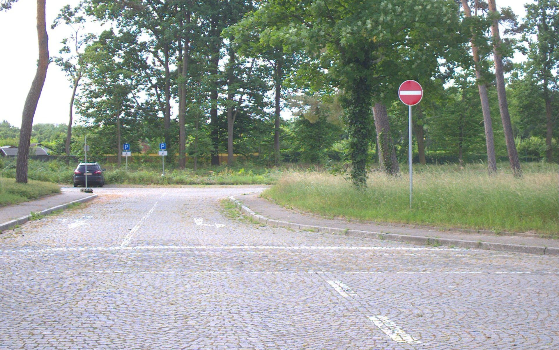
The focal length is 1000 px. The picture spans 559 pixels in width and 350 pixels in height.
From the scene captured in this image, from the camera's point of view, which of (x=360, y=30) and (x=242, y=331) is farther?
(x=360, y=30)

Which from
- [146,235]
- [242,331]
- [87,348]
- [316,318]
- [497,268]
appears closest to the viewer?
[87,348]

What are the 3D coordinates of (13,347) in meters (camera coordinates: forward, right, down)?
(8.01, -2.12, 1.40)

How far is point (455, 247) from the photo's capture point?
61.8 feet

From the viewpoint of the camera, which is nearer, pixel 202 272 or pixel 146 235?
pixel 202 272

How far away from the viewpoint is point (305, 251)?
17248 mm

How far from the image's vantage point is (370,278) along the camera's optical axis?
42.8 feet

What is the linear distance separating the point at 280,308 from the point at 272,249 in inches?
274

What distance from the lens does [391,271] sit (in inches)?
551

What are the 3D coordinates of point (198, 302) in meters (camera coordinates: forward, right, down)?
(10.69, -0.85, 1.40)

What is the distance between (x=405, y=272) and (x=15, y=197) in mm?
21398

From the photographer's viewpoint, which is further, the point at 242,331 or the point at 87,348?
the point at 242,331

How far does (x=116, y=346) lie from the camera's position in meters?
8.09

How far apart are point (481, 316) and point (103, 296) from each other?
4097 mm

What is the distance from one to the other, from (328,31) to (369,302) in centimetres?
1620

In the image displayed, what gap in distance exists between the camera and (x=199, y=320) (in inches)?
376

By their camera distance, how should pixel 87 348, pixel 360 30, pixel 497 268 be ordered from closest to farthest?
pixel 87 348 → pixel 497 268 → pixel 360 30

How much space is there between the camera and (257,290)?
38.6 ft

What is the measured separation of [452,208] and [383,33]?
16.2 feet

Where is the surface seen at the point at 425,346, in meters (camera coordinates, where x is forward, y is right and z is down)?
(8.22, 1.22, 1.43)

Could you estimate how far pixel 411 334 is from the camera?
29.1 ft

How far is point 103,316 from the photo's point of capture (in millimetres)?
9780

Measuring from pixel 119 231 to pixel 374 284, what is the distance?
32.7 feet
